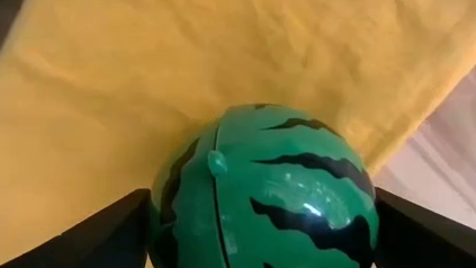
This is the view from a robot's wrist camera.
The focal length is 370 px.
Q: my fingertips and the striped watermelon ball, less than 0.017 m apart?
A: no
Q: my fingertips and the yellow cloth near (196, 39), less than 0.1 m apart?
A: yes
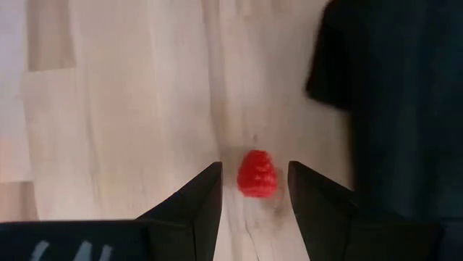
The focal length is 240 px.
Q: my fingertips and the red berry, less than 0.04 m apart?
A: yes
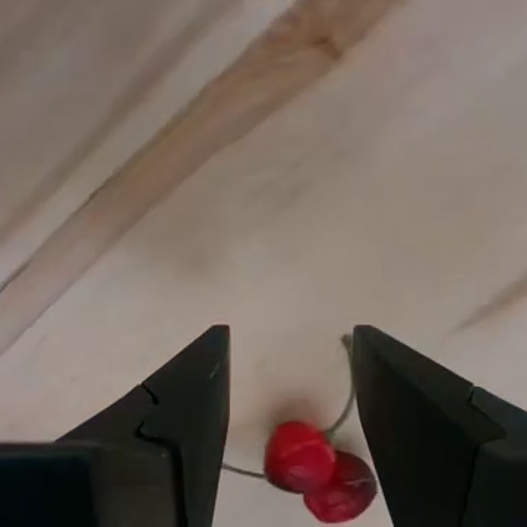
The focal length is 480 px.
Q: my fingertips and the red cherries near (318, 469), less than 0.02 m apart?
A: no
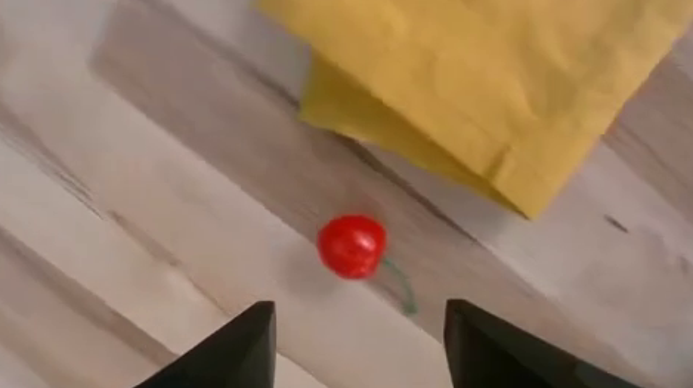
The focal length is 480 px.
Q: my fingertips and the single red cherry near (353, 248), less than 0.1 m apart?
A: yes
